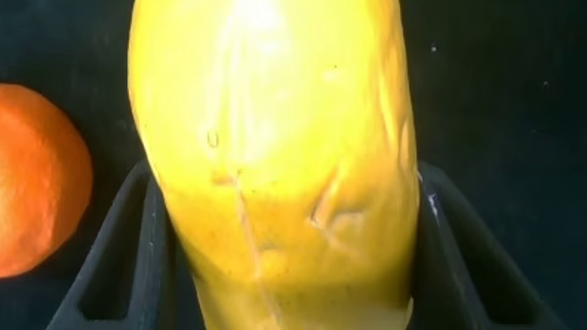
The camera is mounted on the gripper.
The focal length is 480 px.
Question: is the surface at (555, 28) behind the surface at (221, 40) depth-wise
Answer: yes

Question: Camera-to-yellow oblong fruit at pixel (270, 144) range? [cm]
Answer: roughly 9.0 cm

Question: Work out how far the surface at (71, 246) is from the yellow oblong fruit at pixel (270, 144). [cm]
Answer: roughly 16.2 cm

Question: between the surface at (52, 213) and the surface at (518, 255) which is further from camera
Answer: the surface at (518, 255)

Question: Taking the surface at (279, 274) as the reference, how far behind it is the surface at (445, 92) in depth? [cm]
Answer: roughly 10.1 cm

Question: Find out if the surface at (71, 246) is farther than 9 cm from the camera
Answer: yes

